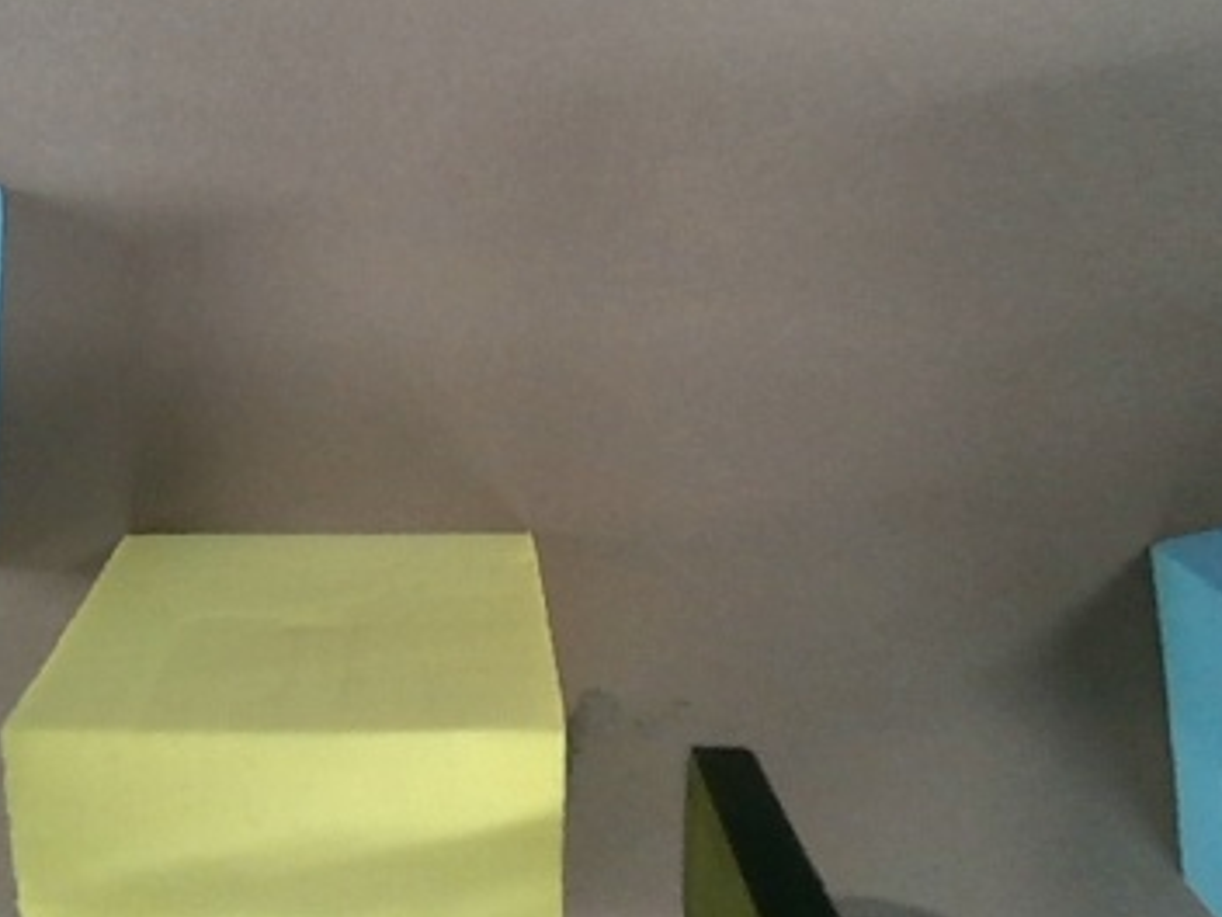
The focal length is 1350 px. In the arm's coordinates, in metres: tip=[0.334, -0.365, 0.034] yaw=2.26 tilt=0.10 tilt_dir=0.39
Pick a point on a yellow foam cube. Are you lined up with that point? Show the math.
Yellow foam cube: at (293, 873)
Spot straight below the gripper: (332, 836)
Error right in the picture: about -0.003 m
Error up in the picture: about 0.004 m
Picture right, in the arm's axes = (cos(yaw), sin(yaw)) = (cos(2.26), sin(2.26)) = (-0.636, 0.772)
Picture up, in the arm's axes = (-sin(yaw), cos(yaw)) = (-0.772, -0.636)
Move = error right * picture right + error up * picture up = -0.003 * (-0.636, 0.772) + 0.004 * (-0.772, -0.636) = (-0.001, -0.005) m
New position = tip + move = (0.334, -0.365) + (-0.001, -0.005) = (0.333, -0.370) m
Length of the move = sqrt((-0.001)^2 + (-0.005)^2) = 0.005 m
Lined up (within 0.02 m)? 0.005 < 0.02, so yes
